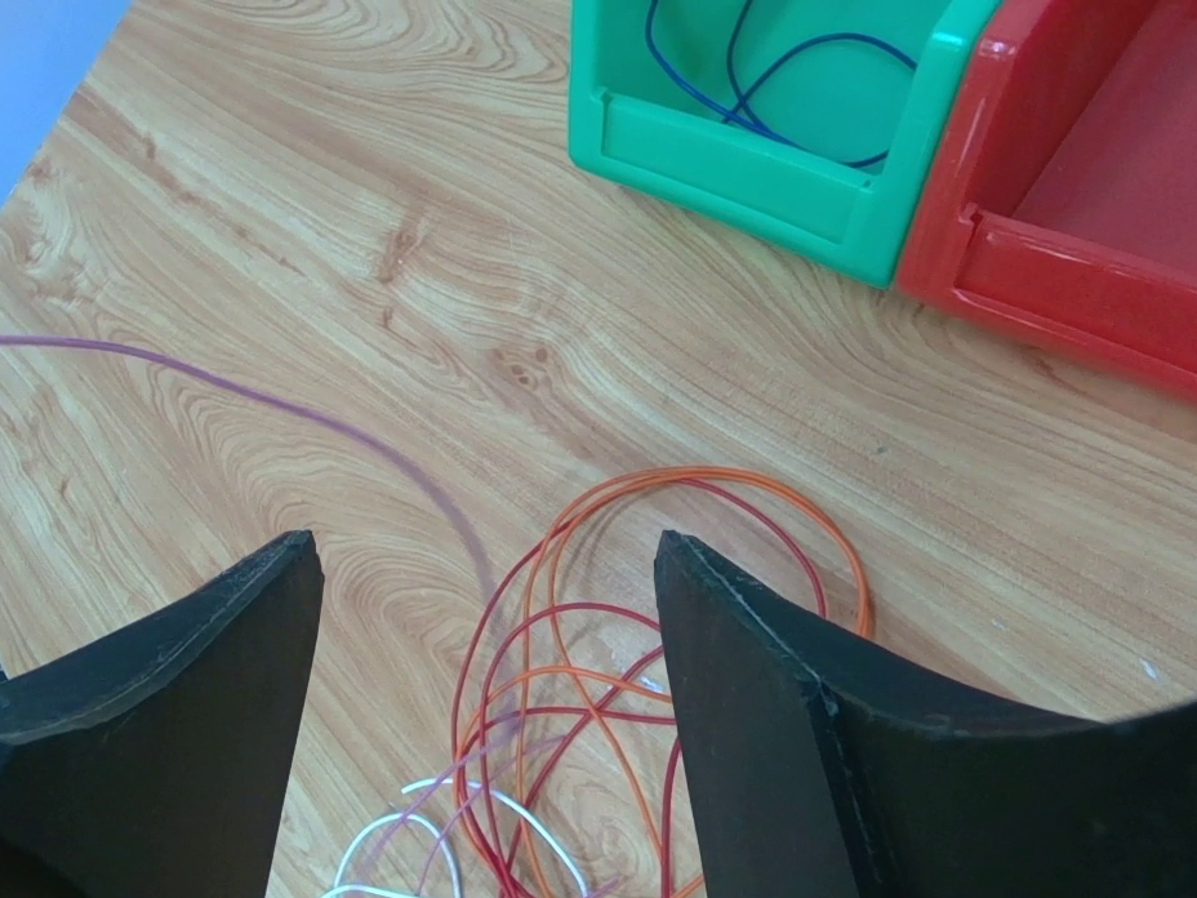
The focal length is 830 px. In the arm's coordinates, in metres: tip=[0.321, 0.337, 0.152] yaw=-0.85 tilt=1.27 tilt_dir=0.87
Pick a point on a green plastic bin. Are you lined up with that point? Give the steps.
Green plastic bin: pixel (844, 101)
Where the gripper would land if lowered vertically: (684, 646)
Gap right in the image ≈ 0.074 m
Gap up in the image ≈ 0.175 m
Image right, in the arm's axes = (cos(yaw), sin(yaw)) = (cos(-0.85), sin(-0.85)) = (0.660, -0.751)
Image up, in the arm's axes = (-sin(yaw), cos(yaw)) = (0.751, 0.660)
Move = gap right × image right + gap up × image up = 0.074 × (0.660, -0.751) + 0.175 × (0.751, 0.660) = (0.180, 0.060) m
Target = tip + move = (0.321, 0.337) + (0.180, 0.060) = (0.501, 0.397) m
Length of the move = √(0.180² + 0.060²) = 0.190 m
Lined up (within 0.02 m)? 0.190 ≥ 0.02, so no
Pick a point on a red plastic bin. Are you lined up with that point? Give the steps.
Red plastic bin: pixel (1120, 223)
Where the gripper would land if lowered vertically: (684, 646)
Gap right in the image ≈ 0.136 m
Gap up in the image ≈ 0.105 m
Image right, in the arm's axes = (cos(yaw), sin(yaw)) = (cos(-0.85), sin(-0.85)) = (0.660, -0.751)
Image up, in the arm's axes = (-sin(yaw), cos(yaw)) = (0.751, 0.660)
Move = gap right × image right + gap up × image up = 0.136 × (0.660, -0.751) + 0.105 × (0.751, 0.660) = (0.169, -0.033) m
Target = tip + move = (0.321, 0.337) + (0.169, -0.033) = (0.490, 0.304) m
Length of the move = √(0.169² + (-0.033)²) = 0.172 m
Lined up (within 0.02 m)? 0.172 ≥ 0.02, so no
